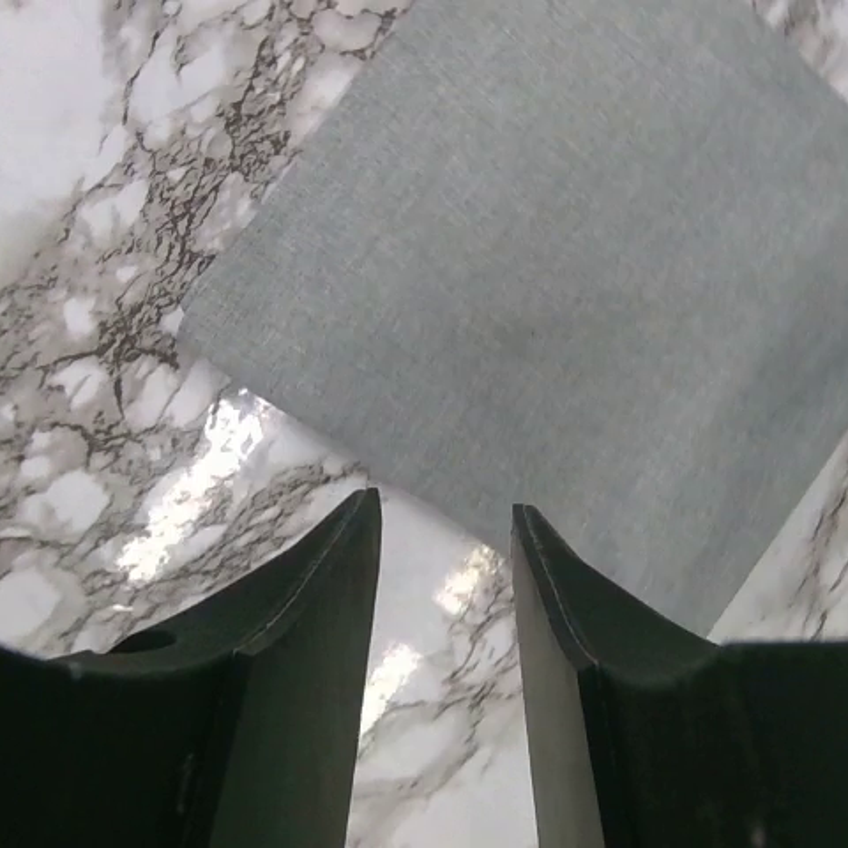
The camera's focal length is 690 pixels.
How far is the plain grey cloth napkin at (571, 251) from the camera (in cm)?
29.8
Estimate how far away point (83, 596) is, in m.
0.26
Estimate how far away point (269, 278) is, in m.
0.27
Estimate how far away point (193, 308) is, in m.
0.26
